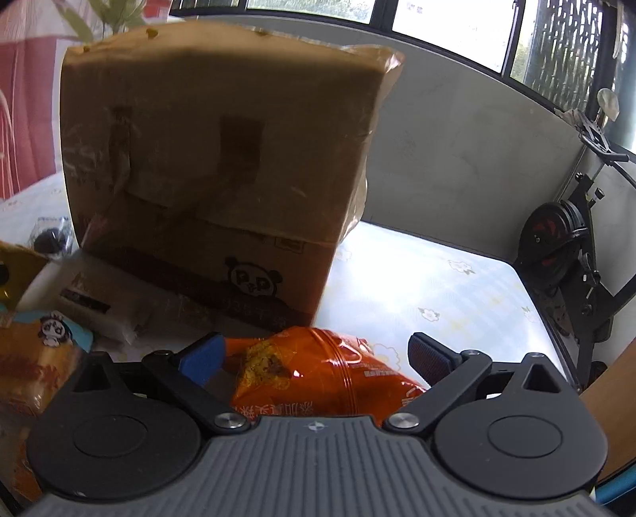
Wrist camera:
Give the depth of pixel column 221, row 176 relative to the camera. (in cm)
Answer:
Roughly 17.9 centimetres.
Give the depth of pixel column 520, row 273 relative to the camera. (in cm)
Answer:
Roughly 138.4 centimetres.
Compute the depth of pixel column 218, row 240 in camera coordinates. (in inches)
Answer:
Roughly 8.4 inches.
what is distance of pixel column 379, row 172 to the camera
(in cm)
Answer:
Roughly 146.3 centimetres.
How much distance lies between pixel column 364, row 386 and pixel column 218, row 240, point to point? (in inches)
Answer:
Roughly 5.9 inches.
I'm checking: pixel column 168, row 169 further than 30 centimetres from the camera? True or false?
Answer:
False.
